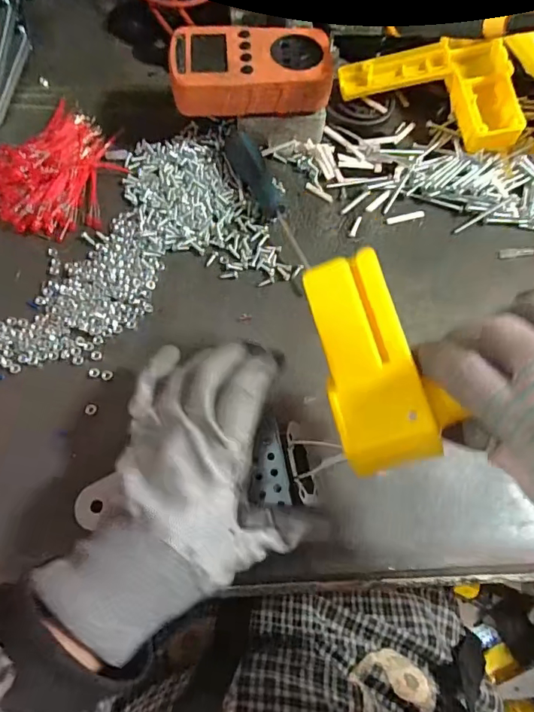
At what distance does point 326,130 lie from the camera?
430mm

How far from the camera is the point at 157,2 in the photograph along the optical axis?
0.459 metres

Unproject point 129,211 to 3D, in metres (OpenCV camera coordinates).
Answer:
(-0.113, -0.119, 0.393)

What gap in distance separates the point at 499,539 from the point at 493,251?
232 millimetres

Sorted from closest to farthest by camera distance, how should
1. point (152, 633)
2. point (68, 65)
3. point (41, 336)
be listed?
point (152, 633) → point (41, 336) → point (68, 65)

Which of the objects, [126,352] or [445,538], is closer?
[445,538]

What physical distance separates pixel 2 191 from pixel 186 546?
320 millimetres

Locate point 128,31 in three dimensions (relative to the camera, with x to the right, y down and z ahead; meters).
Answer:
(-0.138, -0.322, 0.474)

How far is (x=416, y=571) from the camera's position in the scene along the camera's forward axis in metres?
0.306

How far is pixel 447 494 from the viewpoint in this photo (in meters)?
0.328

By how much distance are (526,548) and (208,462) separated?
22.4cm

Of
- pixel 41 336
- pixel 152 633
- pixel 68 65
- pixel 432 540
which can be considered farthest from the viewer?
pixel 68 65

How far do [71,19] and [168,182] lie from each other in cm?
22.8

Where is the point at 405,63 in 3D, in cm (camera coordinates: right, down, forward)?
(12.7, -27.0, 44.1)

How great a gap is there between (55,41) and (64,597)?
494 mm

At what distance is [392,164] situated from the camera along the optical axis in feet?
1.364

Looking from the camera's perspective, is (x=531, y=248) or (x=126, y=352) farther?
(x=531, y=248)

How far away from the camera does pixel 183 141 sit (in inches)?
16.64

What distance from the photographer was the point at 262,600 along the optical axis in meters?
0.433

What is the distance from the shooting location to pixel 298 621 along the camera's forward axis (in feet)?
1.396

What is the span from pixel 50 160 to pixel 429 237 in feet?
1.052

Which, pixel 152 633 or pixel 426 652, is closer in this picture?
pixel 152 633

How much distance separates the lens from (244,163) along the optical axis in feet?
1.296
